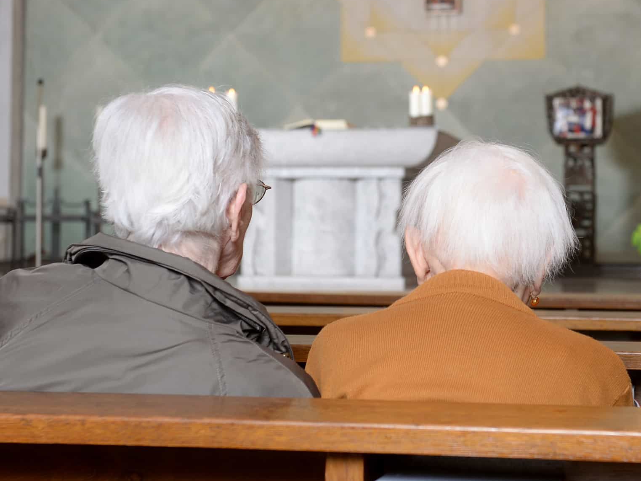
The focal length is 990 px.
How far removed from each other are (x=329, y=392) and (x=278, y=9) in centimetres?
741

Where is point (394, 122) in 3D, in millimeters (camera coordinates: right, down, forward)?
(612, -976, 8160)

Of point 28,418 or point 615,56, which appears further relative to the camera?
point 615,56

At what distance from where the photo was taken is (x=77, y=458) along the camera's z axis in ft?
3.92

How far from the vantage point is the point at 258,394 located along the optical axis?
1.24 m

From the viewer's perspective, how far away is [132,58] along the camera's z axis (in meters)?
8.75

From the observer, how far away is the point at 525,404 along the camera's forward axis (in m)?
1.11

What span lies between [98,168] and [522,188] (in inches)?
25.7

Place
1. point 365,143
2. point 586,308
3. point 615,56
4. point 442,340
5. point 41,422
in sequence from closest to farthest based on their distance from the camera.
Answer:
point 41,422 < point 442,340 < point 586,308 < point 365,143 < point 615,56

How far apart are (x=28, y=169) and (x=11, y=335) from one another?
8028mm

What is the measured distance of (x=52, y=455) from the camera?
119 cm

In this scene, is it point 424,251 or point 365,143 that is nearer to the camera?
point 424,251

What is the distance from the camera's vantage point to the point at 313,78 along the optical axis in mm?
8374

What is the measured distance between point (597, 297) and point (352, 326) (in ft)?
6.06

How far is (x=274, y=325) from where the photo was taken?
138 centimetres

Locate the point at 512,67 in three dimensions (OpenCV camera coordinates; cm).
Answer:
(156, -141, 796)

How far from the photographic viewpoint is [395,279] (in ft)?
14.8

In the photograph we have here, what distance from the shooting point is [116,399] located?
1150 millimetres

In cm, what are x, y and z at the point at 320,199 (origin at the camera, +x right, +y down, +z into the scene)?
(0, -19, 466)

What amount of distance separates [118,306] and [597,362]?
63cm

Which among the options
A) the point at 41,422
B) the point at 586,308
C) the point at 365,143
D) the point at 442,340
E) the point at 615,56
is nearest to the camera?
the point at 41,422

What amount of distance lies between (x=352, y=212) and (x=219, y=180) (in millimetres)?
3199

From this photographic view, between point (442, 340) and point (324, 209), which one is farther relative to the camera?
point (324, 209)
